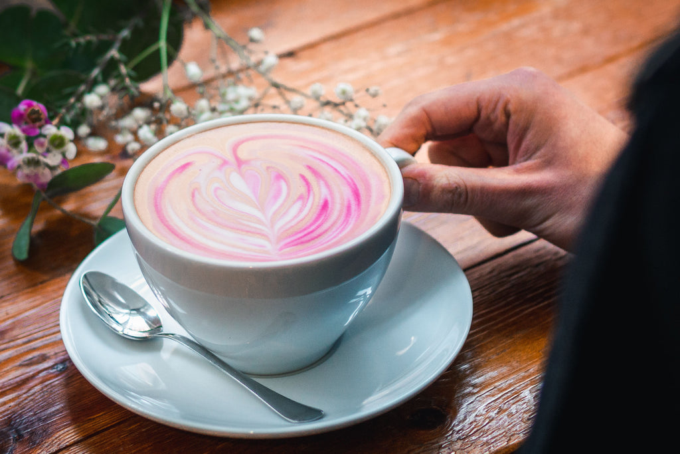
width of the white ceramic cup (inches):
3.6
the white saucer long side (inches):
5.7
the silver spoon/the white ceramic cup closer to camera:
white ceramic cup
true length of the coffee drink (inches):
3.9
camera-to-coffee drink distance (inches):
14.4
